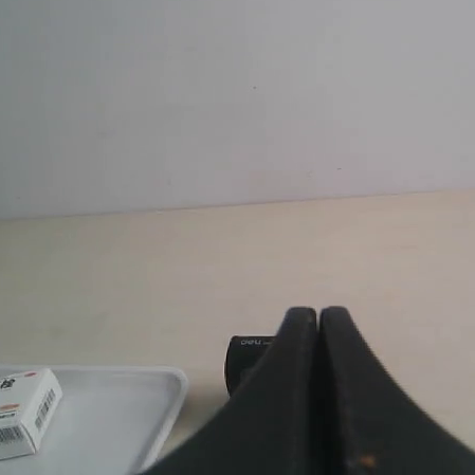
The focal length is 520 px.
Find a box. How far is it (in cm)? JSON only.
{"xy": [15, 410], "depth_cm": 36.5}
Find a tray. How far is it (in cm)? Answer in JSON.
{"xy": [136, 406], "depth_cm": 40.5}
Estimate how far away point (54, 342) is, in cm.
50.5
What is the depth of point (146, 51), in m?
0.638
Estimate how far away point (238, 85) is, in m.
0.639
